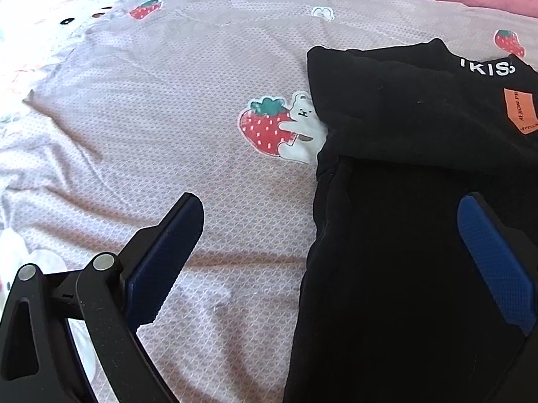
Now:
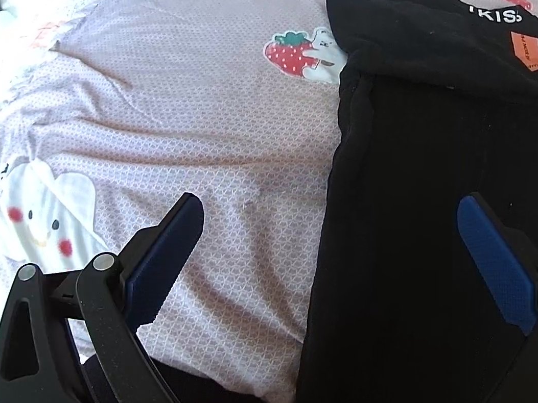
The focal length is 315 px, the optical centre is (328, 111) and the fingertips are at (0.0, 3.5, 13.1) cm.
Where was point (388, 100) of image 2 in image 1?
[368, 185]
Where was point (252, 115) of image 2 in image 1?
[223, 203]
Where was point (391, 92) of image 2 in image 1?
[372, 175]
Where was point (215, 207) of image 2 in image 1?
[187, 305]
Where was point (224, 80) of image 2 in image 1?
[195, 158]
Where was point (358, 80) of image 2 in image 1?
[337, 165]
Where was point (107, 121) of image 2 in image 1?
[77, 197]
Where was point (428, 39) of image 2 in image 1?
[415, 111]
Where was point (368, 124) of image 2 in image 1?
[345, 217]
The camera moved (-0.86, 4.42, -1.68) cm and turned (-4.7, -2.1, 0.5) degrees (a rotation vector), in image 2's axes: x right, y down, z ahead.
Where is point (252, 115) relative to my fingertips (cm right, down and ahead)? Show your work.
In image 1: (223, 203)
Lens distortion: too large to triangulate
Depth by eye ≈ 22.4 cm
Right of the camera ≈ -5.6 cm
Down from the camera ≈ 0.3 cm
Offset = (right, down, depth) - fingertips = (-5.6, 0.3, 22.4) - (0.0, 3.5, 13.1) = (-5.6, -3.2, 9.3) cm
Between the fingers? no
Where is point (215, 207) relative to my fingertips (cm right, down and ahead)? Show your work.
In image 1: (187, 305)
Lens distortion: too large to triangulate
Depth by eye ≈ 17.0 cm
Right of the camera ≈ -6.6 cm
Down from the camera ≈ 5.6 cm
Offset = (right, down, depth) - fingertips = (-6.6, 5.6, 17.0) - (0.0, 3.5, 13.1) = (-6.6, 2.1, 3.9) cm
Between the fingers? no
